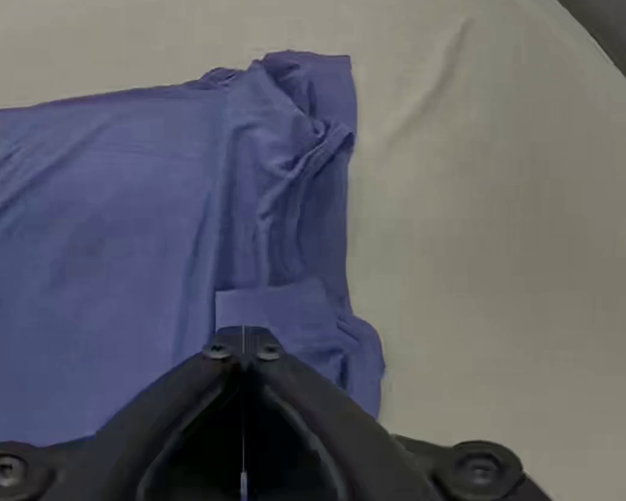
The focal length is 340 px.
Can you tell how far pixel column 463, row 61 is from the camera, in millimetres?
412 millimetres.

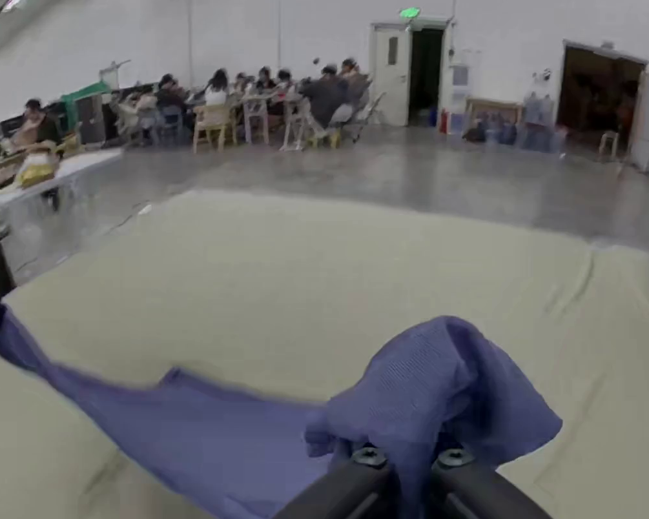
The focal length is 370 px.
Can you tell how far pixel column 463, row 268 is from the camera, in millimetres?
900 millimetres.

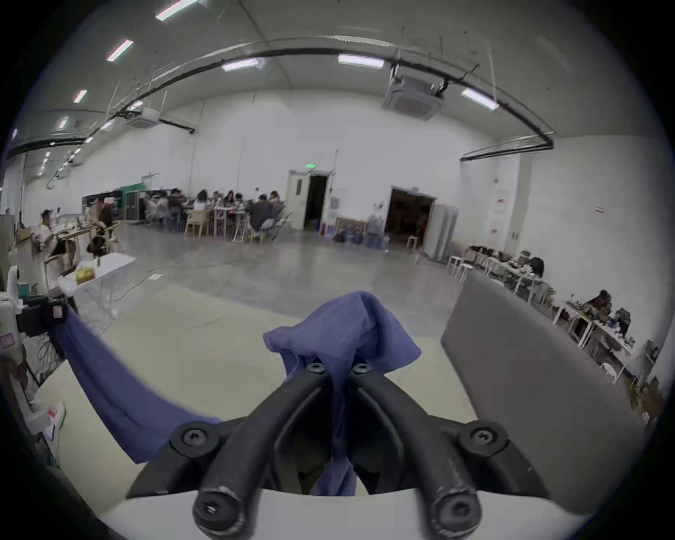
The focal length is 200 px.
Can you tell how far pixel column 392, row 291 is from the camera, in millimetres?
3170 millimetres.

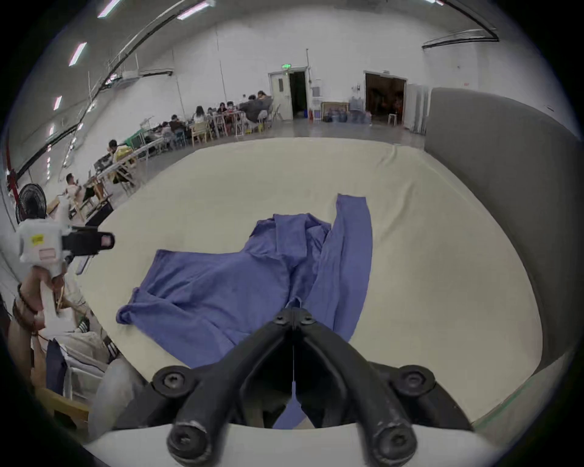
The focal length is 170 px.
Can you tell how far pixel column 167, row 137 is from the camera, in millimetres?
4375 millimetres.

